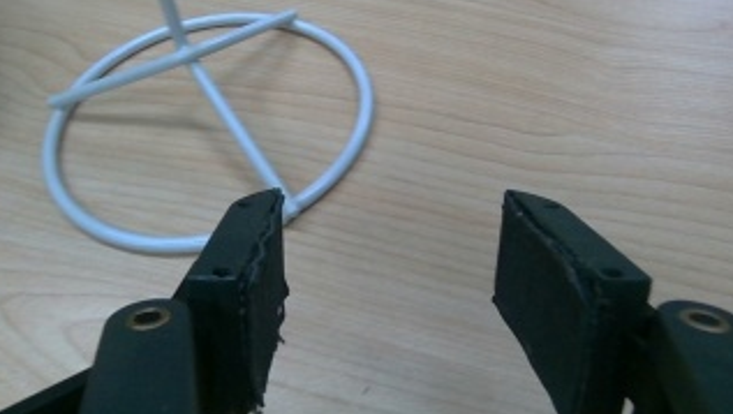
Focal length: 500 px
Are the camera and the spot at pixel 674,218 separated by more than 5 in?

Yes

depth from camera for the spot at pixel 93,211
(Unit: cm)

18.2 cm

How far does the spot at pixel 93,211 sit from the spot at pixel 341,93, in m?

0.108 m

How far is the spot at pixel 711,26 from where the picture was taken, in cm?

23.3 cm

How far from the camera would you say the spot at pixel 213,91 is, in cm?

18.6 cm

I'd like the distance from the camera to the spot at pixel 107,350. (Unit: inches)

2.4 in

